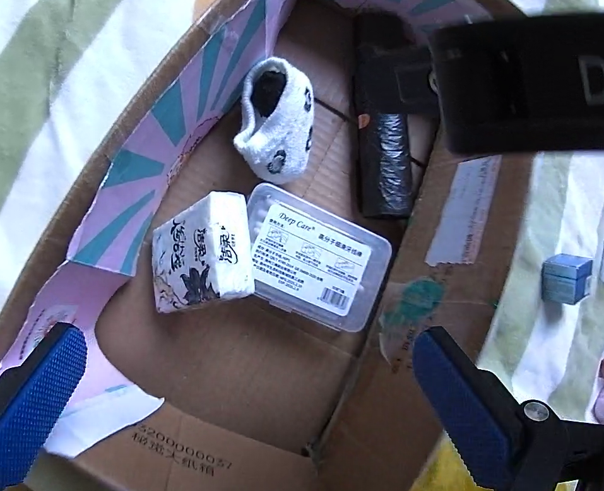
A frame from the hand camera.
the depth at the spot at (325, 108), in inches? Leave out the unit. 9
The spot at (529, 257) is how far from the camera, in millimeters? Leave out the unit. 269
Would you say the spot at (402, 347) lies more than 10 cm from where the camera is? Yes.
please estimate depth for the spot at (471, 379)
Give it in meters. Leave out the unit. 0.09
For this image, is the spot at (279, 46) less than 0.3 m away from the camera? Yes.
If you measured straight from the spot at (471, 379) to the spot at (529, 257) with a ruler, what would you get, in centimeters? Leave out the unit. 23
